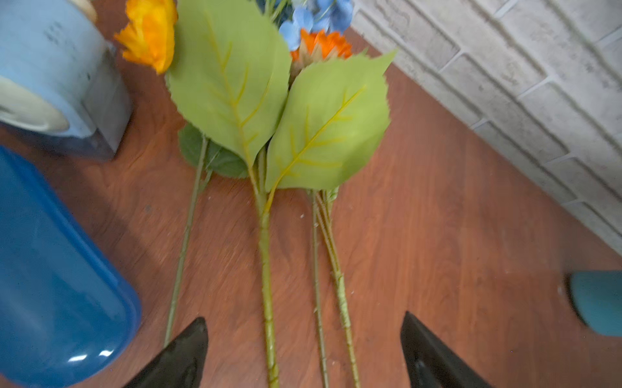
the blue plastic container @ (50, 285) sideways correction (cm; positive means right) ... -14
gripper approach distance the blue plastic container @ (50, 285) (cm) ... 3
